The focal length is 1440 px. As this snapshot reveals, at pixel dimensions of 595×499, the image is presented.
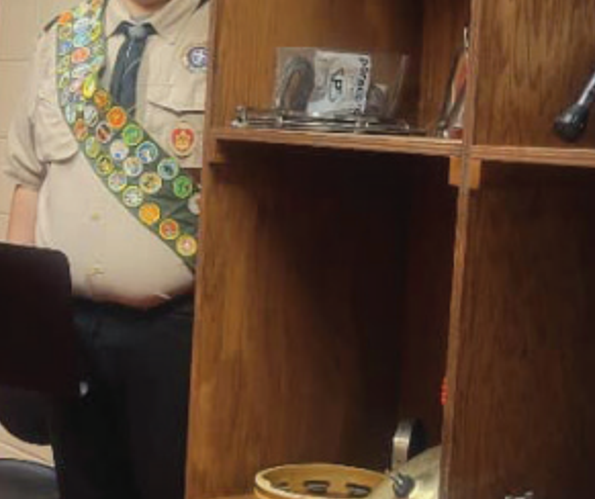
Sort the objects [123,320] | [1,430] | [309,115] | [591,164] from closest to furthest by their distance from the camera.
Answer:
[591,164]
[309,115]
[123,320]
[1,430]

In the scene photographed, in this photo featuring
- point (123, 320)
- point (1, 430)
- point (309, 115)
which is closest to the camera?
point (309, 115)

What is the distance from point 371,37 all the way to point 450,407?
2.60ft

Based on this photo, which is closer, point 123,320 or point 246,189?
point 246,189

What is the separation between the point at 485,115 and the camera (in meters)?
1.69

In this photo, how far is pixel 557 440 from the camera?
181cm

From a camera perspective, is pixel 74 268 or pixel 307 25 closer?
pixel 307 25

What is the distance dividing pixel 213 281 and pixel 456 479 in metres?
0.57

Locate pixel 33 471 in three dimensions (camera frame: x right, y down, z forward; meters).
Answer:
(-0.59, 0.49, 3.18)

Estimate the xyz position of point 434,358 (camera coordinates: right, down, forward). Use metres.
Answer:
(0.22, 0.18, 2.34)

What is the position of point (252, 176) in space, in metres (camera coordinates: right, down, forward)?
(-0.07, -0.11, 2.16)

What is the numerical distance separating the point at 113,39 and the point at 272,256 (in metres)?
0.73

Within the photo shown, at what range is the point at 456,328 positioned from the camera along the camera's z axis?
5.56ft

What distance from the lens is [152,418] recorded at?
264cm

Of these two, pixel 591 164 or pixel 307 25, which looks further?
pixel 307 25

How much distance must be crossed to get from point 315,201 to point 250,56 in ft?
0.83

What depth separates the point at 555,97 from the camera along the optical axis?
5.78ft

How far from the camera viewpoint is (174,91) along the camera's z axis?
265 cm

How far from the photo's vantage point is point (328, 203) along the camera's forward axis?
2.26 meters

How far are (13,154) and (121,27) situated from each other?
36cm

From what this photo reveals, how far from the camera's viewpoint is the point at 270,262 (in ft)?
7.21

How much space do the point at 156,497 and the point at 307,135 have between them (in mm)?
952

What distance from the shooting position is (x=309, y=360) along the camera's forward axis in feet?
7.44
